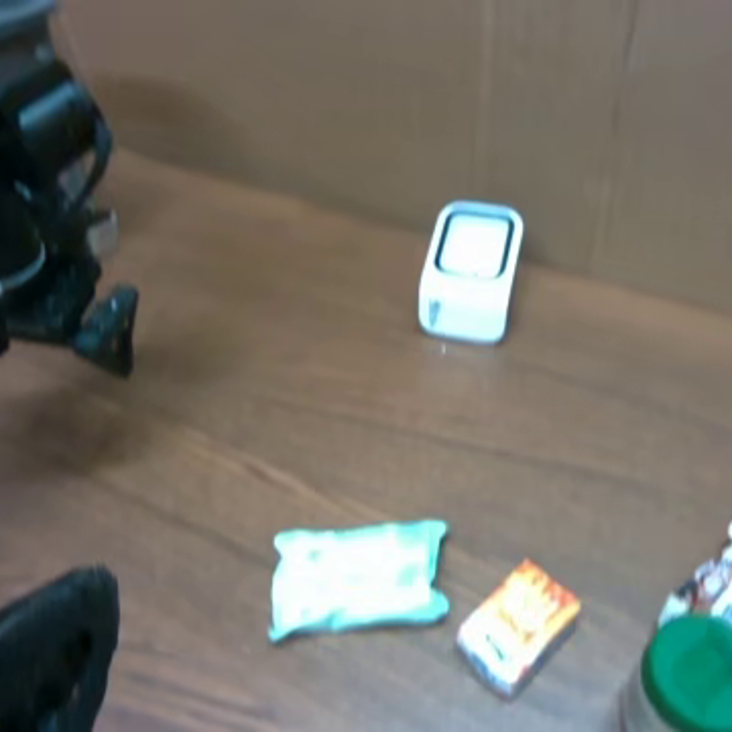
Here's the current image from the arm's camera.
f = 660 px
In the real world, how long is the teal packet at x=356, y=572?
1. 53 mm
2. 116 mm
2.
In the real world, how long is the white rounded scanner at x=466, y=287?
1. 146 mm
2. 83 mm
1.
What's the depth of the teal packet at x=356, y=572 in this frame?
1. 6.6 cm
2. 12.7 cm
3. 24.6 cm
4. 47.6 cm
4.
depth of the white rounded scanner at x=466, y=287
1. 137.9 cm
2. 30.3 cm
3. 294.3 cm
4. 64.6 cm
4.
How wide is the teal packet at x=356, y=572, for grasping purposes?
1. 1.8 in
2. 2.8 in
2.
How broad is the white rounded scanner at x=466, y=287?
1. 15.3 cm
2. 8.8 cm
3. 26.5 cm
2.
